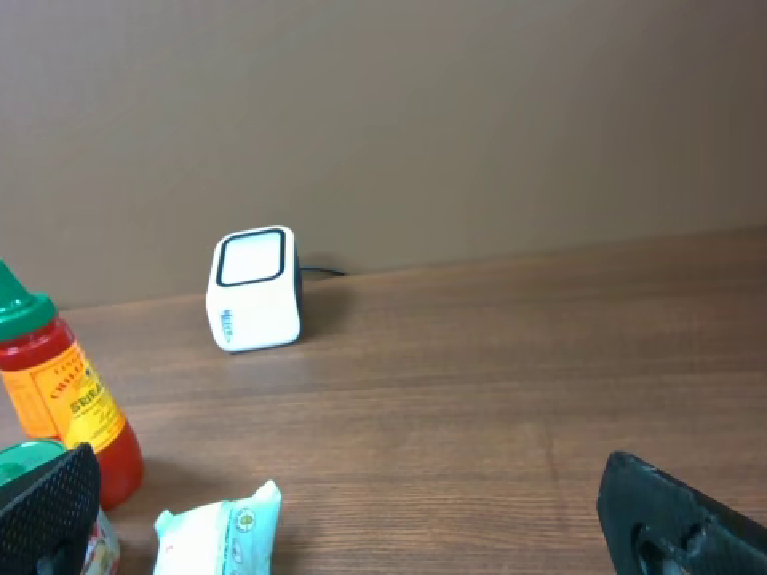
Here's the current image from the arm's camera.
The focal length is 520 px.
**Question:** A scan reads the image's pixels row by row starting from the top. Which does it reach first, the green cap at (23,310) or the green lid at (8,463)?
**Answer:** The green cap

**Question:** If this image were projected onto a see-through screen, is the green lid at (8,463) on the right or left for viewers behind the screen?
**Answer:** Right

